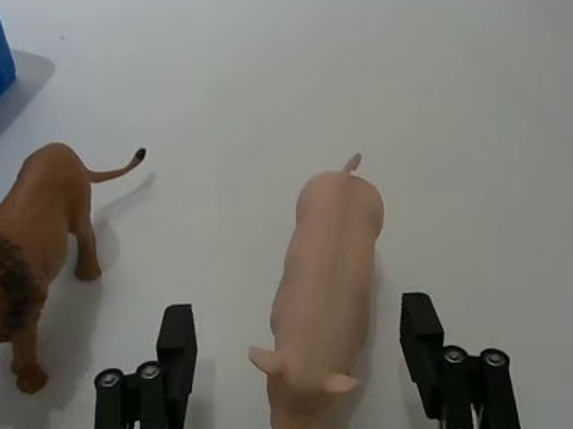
Operator: Where in the image can you see a pink pig doll? Answer in JSON.
Robot: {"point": [326, 259]}
Operator: How far back from the lens is point [207, 246]? [inches] A rough figure will do. Answer in JSON.
Robot: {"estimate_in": 9}
Operator: Where in the image do you see a white table, and how far from the camera (in inches)? Answer in JSON.
Robot: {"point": [544, 84], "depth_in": 12}
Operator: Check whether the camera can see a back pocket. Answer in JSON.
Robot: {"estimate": false}
